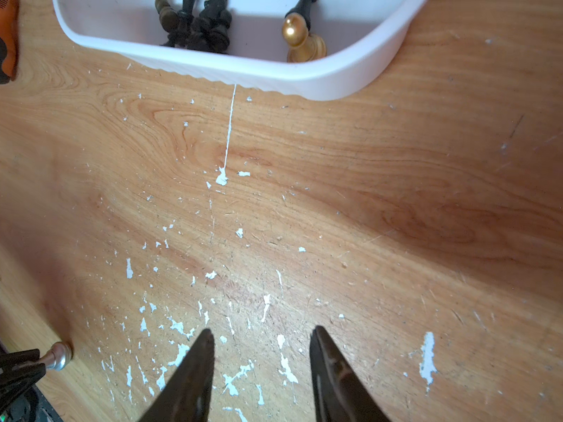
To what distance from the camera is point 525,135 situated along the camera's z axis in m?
0.13

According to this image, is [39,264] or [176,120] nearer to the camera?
[176,120]

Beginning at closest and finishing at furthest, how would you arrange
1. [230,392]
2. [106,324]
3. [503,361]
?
[503,361] < [230,392] < [106,324]

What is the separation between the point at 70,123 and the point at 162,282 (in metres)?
0.21

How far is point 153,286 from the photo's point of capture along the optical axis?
0.22 metres

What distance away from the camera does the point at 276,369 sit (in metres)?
0.18

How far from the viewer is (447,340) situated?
0.471 feet

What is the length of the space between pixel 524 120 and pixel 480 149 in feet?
0.07

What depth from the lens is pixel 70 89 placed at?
0.836ft

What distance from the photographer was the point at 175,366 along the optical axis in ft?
0.71

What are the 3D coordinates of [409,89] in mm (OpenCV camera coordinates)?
(74, -66, 143)

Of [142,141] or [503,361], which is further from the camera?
[142,141]

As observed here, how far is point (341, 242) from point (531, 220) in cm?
9.3

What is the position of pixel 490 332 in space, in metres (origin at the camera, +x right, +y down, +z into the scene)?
(0.111, 0.060, 0.137)

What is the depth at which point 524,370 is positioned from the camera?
5.24 inches

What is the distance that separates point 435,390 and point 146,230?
245mm

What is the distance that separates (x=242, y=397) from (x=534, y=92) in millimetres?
258

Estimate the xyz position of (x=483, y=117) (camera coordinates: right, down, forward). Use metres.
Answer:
(0.106, -0.046, 0.133)

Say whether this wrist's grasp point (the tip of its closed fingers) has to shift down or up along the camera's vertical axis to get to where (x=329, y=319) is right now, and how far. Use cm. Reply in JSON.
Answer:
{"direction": "down", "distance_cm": 2.0}

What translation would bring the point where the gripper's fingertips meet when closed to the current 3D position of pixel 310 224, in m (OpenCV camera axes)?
(0.026, -0.040, 0.071)

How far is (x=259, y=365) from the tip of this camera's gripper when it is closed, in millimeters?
109

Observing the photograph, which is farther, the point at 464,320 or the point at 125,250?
the point at 125,250

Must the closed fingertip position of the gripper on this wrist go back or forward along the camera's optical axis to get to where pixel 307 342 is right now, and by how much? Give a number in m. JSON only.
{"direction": "forward", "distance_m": 0.075}

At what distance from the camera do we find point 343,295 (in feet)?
0.53

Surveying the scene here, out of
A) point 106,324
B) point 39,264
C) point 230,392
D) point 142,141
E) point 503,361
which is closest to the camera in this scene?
point 503,361

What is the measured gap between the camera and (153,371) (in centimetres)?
22.6

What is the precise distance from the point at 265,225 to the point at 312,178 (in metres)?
0.05
